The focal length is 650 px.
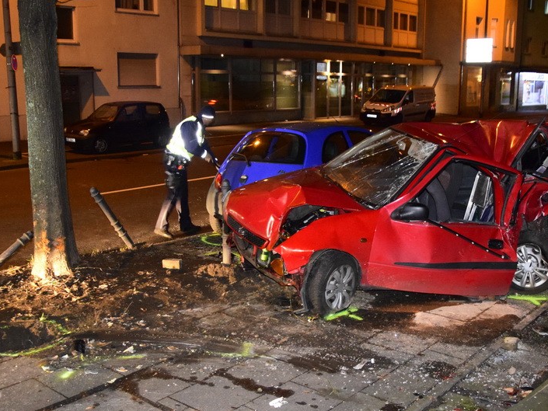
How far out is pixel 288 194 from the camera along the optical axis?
21.8 feet

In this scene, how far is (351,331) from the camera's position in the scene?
625cm

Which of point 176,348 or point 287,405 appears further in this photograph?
point 176,348

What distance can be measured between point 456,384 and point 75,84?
79.3ft

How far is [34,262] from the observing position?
24.3 feet

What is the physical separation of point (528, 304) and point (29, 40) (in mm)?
6171

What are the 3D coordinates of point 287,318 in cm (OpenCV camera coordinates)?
(14, 113, 652)

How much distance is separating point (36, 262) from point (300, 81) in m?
31.8

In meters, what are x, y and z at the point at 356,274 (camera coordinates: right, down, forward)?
(0.83, 0.70, 6.59)

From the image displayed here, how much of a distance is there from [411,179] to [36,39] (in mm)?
4277

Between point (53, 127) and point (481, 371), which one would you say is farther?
point (53, 127)

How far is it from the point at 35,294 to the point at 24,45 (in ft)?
8.91

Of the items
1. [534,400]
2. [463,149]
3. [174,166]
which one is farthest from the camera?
[174,166]

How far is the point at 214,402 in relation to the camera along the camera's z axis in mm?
4755

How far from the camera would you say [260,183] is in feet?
24.2

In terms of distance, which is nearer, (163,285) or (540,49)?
(163,285)

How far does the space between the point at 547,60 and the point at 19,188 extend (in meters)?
56.0

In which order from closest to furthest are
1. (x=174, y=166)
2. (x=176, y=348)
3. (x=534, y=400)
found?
(x=534, y=400), (x=176, y=348), (x=174, y=166)

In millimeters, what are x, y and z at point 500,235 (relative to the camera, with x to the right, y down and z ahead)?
(2363, 319, 6862)

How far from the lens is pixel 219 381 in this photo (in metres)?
5.10

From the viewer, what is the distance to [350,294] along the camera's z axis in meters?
6.65

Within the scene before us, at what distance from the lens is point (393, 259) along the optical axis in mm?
6517

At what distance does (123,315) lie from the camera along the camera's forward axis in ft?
21.2
